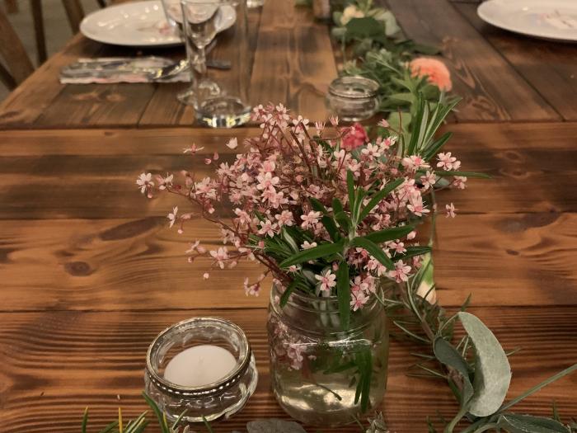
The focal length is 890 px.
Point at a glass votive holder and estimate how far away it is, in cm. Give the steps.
Location: (209, 392)
Edge pixels: (145, 385), (254, 356)
Size in pixels = √((254 − 145)² + (385 − 356)²) = 113 px
Real size ≈ 7.2 cm
Distance = focal length × real size / size in pixels = 890 × 7.2 / 113 = 56.7 cm
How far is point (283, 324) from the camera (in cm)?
54.6
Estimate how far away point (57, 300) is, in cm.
65.4
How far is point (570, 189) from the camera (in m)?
0.77
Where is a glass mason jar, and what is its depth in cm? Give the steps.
Location: (326, 358)
Edge pixels: (275, 287), (359, 414)
Size in pixels = √((359 − 275)² + (414 − 287)²) = 152 px
Real size ≈ 9.3 cm
Distance = focal length × real size / size in pixels = 890 × 9.3 / 152 = 54.5 cm
